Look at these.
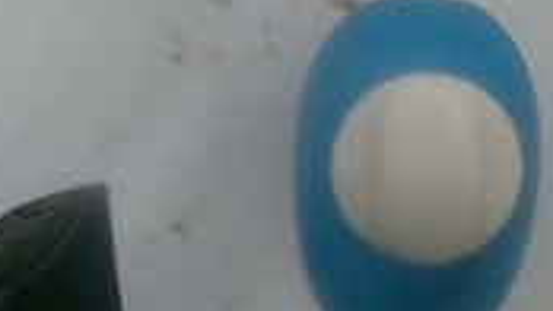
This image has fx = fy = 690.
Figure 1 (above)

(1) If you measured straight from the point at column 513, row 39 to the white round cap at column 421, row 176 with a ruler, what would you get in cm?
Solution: 20.3 centimeters
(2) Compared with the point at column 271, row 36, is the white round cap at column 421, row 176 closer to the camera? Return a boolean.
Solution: True
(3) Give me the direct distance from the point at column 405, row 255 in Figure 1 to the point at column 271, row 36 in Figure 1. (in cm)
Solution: 19.9 centimeters
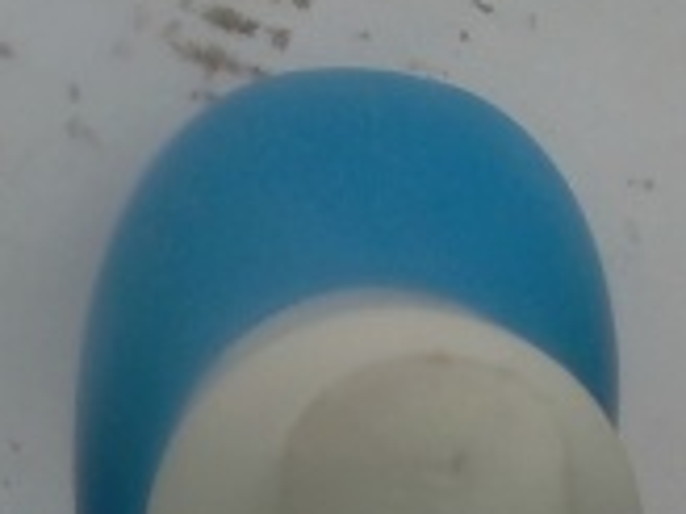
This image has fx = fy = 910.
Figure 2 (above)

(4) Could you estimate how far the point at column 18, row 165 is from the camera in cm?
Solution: 23.3 centimeters
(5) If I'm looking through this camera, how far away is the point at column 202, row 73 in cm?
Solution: 23.6 centimeters
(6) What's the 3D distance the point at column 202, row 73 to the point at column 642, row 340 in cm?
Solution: 13.9 centimeters
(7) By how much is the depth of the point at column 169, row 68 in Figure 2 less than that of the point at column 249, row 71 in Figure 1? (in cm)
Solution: 7.2 centimeters
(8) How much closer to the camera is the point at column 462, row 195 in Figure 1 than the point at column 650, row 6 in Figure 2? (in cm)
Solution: 13.8 centimeters
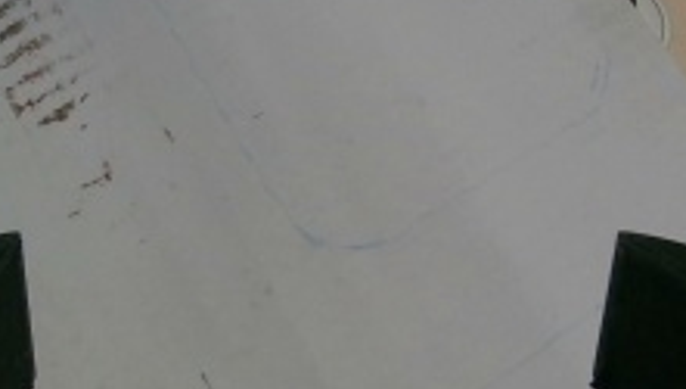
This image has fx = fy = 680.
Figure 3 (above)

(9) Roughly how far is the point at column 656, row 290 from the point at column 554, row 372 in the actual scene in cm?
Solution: 21.6 centimeters
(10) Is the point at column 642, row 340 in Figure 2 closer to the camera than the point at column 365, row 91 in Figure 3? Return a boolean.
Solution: True
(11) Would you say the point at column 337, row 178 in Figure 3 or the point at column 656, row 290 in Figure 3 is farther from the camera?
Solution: The point at column 337, row 178 in Figure 3
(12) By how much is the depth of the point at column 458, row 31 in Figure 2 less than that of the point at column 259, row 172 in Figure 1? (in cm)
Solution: 6.7 centimeters
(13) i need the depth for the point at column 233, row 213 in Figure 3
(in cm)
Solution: 27.9 centimeters
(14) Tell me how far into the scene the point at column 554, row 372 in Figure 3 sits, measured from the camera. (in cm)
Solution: 29.0 centimeters
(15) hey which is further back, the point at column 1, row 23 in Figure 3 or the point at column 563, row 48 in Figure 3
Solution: The point at column 563, row 48 in Figure 3
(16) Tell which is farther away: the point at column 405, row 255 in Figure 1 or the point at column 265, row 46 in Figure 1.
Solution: The point at column 265, row 46 in Figure 1
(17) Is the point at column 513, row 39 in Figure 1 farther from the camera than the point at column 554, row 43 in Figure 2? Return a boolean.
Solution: True
